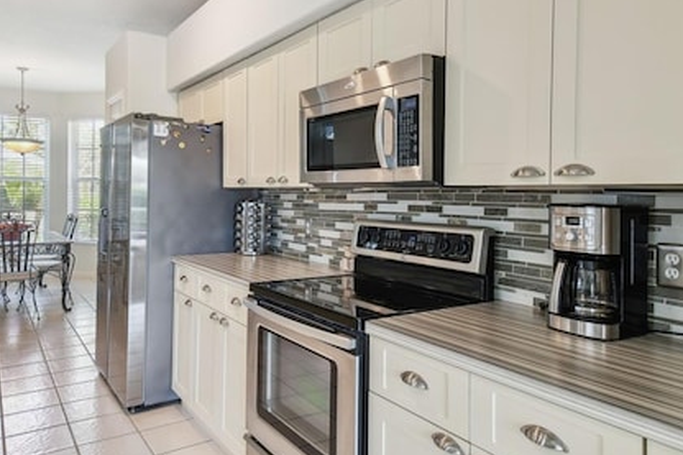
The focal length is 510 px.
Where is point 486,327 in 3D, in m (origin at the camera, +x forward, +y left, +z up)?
(1.57, -0.42, -0.29)

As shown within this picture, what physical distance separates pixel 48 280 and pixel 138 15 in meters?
4.75

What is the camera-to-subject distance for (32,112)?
259 inches

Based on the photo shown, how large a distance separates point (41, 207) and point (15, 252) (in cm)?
197

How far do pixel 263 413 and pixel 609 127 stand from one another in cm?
160

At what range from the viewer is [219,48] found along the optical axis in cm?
293

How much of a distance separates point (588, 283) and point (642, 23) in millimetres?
706

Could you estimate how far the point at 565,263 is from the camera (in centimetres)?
155

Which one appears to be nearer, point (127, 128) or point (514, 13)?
point (514, 13)

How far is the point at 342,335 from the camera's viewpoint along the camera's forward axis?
5.42 feet

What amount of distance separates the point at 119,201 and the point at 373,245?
5.51ft

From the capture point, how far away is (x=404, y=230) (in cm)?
223

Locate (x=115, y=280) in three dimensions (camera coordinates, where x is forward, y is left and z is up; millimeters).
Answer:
(3167, 1434, -330)

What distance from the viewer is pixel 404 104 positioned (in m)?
1.76

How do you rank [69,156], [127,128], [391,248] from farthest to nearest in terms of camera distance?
1. [69,156]
2. [127,128]
3. [391,248]

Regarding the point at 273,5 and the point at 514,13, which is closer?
the point at 514,13

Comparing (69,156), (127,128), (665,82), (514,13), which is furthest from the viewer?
(69,156)

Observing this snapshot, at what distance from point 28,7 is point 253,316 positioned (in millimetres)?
3074

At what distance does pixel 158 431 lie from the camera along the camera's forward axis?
2.80 metres

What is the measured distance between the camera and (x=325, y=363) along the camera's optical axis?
177 centimetres

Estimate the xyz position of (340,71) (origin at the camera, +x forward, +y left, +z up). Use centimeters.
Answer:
(217, 1, 68)

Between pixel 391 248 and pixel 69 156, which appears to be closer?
pixel 391 248

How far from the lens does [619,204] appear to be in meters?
1.54
